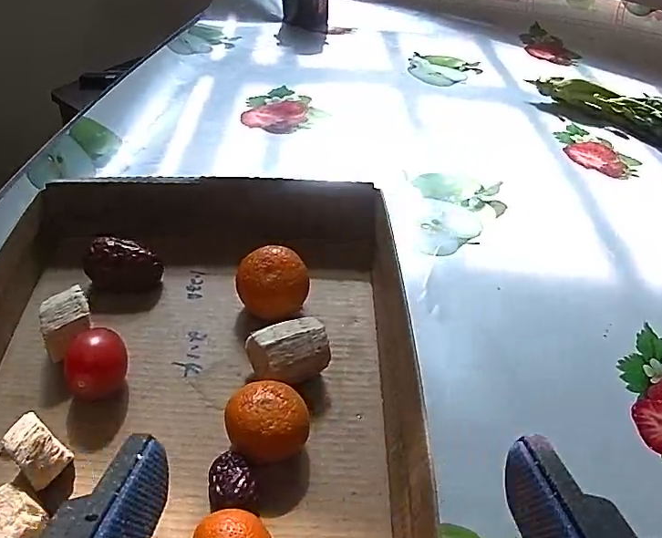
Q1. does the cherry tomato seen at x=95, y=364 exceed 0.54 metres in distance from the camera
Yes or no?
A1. no

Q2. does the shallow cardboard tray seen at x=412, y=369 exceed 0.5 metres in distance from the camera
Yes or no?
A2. no

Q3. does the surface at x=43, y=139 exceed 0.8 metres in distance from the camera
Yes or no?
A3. yes

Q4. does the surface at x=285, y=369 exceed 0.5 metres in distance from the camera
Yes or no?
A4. no

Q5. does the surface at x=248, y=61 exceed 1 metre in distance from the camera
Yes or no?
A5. no

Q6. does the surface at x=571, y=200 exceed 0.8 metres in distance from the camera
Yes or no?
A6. no

